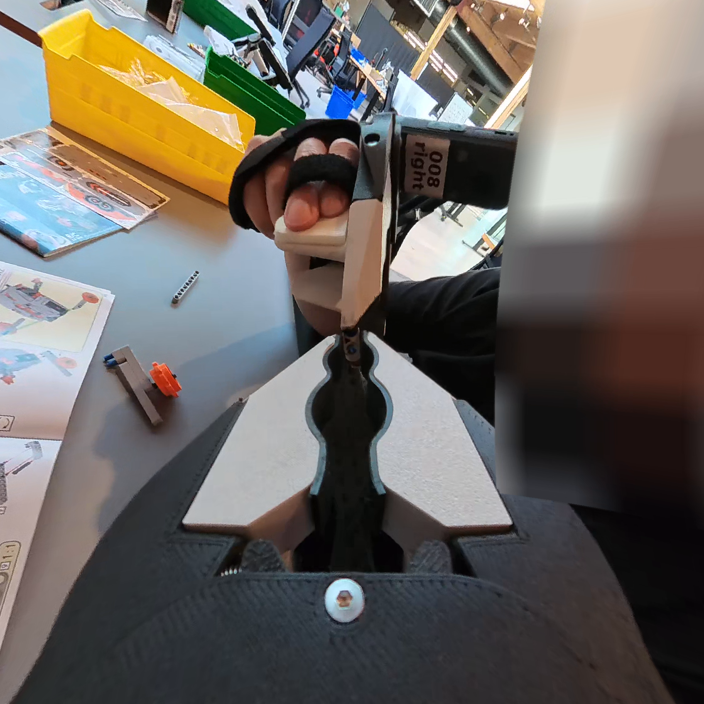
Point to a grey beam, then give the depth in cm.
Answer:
(185, 287), 44.0 cm

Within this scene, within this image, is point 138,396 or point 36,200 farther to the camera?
point 36,200

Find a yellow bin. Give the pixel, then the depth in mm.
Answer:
[137,98], 497 mm

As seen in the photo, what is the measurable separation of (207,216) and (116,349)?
0.33 metres

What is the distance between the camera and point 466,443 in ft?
0.26

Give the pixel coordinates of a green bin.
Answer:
[253, 94]

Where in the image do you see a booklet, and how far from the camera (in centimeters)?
[42, 210], 39.3 centimeters

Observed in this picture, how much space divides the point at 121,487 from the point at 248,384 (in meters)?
0.17

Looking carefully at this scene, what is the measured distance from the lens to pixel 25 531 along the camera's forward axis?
0.694ft

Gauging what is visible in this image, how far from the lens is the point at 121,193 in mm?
492

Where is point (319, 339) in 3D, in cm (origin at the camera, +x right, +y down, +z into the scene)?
(-5.0, -1.9, 50.8)

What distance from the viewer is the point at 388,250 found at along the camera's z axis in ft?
0.70

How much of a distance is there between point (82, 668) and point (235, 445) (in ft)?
0.14

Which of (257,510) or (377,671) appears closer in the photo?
(377,671)

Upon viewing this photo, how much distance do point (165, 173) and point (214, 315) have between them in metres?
0.31

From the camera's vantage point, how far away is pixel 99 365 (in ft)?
1.05

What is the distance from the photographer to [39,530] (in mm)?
226

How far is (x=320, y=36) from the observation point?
2.06 metres

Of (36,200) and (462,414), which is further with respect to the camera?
(36,200)

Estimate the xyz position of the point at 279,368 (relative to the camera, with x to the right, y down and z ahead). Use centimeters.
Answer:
(-9.9, 2.3, 45.4)

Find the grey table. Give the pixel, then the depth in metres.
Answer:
(223,314), 0.457 metres

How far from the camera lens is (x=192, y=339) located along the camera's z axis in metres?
0.40
